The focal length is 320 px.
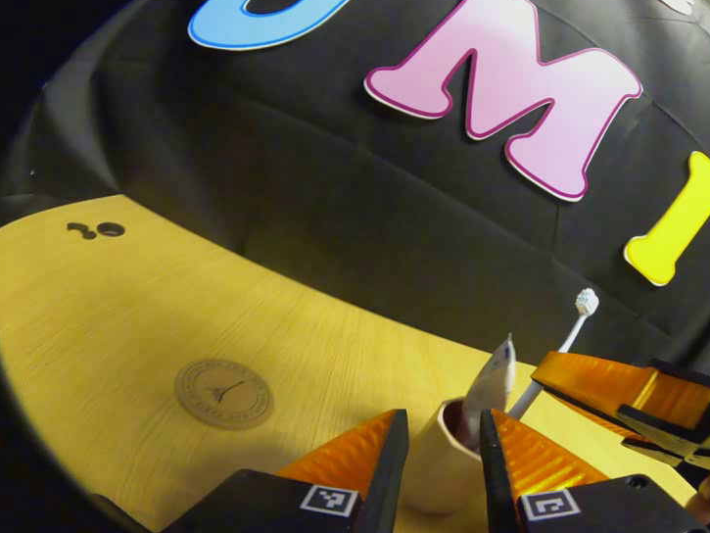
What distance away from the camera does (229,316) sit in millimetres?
361

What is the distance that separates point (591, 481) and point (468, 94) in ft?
1.448

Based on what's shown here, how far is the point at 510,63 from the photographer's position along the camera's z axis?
0.302m

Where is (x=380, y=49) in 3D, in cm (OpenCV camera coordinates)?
(0.4, -32.2, 32.2)

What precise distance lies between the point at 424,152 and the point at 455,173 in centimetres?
5.4

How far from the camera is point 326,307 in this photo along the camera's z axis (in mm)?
487

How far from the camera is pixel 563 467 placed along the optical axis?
0.223ft

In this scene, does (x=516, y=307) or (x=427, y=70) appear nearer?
(x=427, y=70)

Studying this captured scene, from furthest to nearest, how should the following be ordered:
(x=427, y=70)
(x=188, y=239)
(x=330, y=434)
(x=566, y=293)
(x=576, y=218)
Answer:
(x=188, y=239) → (x=566, y=293) → (x=576, y=218) → (x=427, y=70) → (x=330, y=434)

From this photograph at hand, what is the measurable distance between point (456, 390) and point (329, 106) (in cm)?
46.7

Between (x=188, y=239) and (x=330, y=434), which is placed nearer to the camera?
(x=330, y=434)

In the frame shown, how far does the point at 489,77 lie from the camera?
31.7cm

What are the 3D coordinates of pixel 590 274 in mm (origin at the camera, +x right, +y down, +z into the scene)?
(384, 14, 412)

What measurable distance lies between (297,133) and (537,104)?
1.080ft

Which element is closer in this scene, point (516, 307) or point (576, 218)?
point (576, 218)

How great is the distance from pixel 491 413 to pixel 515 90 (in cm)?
42.6

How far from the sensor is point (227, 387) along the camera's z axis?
0.257 metres

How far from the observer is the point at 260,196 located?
1.472ft

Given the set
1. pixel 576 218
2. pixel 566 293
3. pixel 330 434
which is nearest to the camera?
pixel 330 434

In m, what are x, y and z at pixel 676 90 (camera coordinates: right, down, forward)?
(0.506, -0.377, 0.234)

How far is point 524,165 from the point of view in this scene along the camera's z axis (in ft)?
1.184

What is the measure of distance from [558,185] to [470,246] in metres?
0.168

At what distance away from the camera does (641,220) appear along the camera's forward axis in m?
0.351
